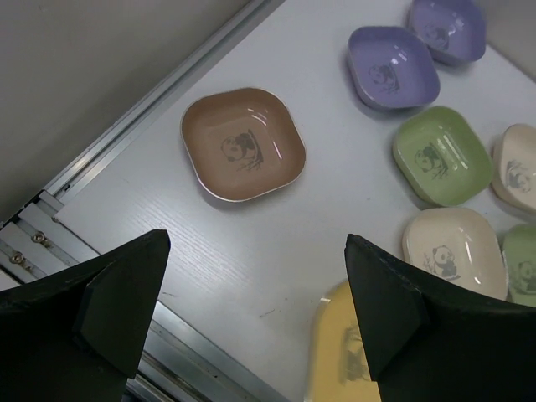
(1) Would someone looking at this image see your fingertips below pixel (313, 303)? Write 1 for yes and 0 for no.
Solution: 0
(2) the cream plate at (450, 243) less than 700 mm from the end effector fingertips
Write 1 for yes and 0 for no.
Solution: 1
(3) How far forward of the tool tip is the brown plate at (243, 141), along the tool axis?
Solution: 261 mm
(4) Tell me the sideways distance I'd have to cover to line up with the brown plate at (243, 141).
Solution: left 29 mm
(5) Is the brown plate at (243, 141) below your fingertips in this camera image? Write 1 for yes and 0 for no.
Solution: 0
